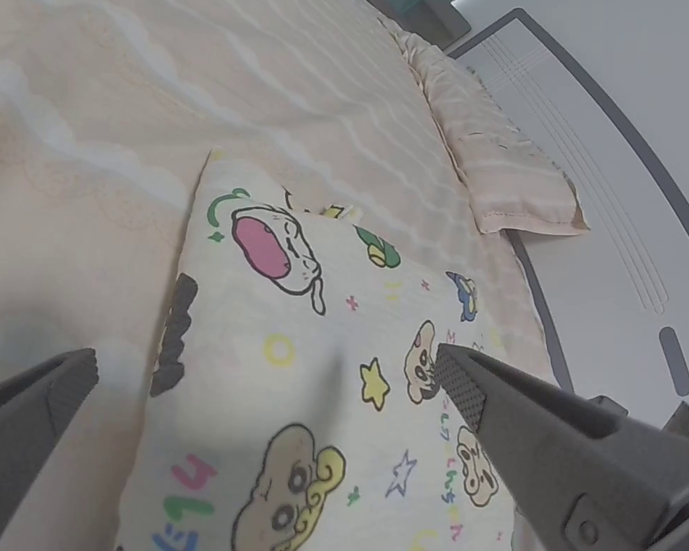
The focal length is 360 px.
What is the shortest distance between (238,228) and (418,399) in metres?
0.117

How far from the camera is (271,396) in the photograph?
0.362ft

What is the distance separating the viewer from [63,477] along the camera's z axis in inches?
3.17

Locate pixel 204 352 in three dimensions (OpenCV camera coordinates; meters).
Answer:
(-0.039, 0.024, 0.102)

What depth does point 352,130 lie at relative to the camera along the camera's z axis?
0.339m

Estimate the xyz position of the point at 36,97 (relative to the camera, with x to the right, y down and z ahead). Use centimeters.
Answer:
(-11.5, -6.2, 9.3)

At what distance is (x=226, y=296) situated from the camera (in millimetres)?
114

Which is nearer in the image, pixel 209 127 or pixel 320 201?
pixel 209 127

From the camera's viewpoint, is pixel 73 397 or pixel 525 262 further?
pixel 525 262

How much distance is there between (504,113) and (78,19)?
1.219 m

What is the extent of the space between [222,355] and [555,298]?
0.968m

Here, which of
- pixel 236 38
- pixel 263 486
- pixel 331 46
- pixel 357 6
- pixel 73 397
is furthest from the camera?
pixel 357 6

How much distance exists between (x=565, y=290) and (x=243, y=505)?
38.39 inches

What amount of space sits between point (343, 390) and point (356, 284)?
0.050m

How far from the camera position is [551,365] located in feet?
2.749

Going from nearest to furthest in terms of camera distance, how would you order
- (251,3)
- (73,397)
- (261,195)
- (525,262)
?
(73,397)
(261,195)
(251,3)
(525,262)

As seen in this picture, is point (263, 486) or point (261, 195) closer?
point (263, 486)

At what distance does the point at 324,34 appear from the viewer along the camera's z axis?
416 millimetres

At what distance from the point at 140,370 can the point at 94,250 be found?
0.044 m

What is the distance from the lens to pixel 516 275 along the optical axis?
2.751 ft

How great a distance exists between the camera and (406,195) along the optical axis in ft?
1.299

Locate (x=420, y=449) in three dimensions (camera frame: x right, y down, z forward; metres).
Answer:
(0.035, 0.078, 0.165)

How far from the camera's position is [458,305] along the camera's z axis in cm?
25.6
